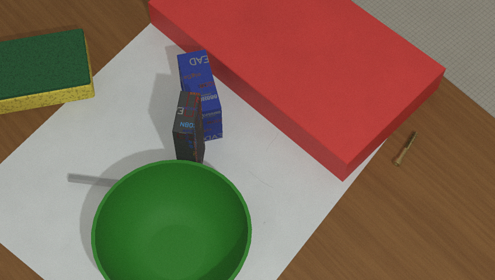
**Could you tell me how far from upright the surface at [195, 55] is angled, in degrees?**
90

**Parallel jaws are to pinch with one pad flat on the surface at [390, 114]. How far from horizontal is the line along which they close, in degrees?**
90

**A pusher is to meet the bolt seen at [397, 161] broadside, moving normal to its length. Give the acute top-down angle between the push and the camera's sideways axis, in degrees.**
33

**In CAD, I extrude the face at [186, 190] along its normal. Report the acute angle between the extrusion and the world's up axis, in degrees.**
56

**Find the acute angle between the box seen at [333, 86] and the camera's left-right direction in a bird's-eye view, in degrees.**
44

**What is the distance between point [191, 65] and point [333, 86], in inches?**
5.1

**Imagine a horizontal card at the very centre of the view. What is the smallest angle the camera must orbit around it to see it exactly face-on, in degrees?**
30

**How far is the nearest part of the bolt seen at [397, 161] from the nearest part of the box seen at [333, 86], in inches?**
0.5

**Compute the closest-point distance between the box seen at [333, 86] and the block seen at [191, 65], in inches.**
0.3

